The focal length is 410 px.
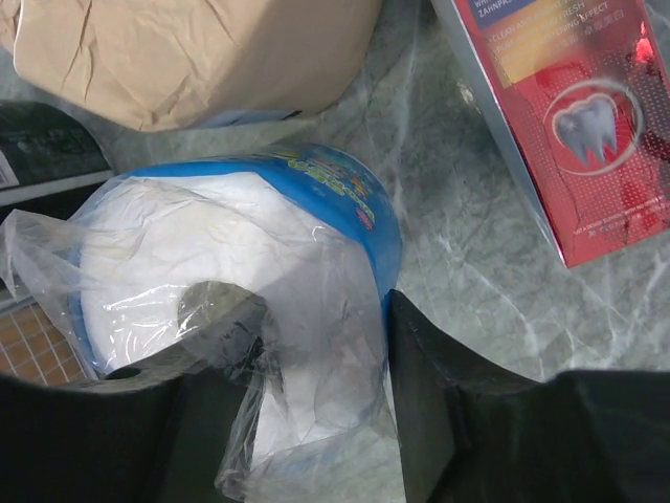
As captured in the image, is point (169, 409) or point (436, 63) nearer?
point (169, 409)

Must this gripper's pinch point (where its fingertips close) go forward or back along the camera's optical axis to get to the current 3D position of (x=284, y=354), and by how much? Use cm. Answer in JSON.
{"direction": "back", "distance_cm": 3.5}

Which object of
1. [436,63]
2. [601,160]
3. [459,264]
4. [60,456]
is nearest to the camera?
[60,456]

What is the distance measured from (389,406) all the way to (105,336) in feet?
0.59

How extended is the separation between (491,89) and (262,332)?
123mm

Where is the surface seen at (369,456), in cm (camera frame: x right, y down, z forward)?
(1.7, 13.6, 26.9)

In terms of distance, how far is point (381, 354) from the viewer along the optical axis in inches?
4.76

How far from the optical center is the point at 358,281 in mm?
117

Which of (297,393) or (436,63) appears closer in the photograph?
(297,393)

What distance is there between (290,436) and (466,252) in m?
0.14

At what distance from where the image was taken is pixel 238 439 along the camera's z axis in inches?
3.98

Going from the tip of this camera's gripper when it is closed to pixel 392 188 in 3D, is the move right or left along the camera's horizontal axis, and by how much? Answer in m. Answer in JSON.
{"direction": "right", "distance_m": 0.031}

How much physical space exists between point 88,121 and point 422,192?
7.91 inches

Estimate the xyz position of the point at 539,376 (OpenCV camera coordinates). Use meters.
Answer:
(0.110, 0.071, 0.228)

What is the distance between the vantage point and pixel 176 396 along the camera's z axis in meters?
0.07

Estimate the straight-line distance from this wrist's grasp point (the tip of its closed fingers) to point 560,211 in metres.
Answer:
0.10

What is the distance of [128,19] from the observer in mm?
102

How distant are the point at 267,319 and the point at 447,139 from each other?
0.14 meters

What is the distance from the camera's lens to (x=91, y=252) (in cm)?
11.8

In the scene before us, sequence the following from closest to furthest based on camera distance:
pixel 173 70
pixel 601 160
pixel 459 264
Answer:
pixel 173 70, pixel 601 160, pixel 459 264

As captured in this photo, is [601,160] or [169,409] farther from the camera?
[601,160]

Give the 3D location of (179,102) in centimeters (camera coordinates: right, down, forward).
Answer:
(-4.4, -3.9, 10.8)

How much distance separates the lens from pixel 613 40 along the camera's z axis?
0.14m

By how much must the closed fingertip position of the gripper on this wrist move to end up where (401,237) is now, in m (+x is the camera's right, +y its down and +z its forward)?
(0.035, -0.025, 0.064)

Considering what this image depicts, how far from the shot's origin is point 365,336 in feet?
0.39

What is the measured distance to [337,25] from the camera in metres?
0.14

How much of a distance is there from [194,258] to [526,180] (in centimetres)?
12.9
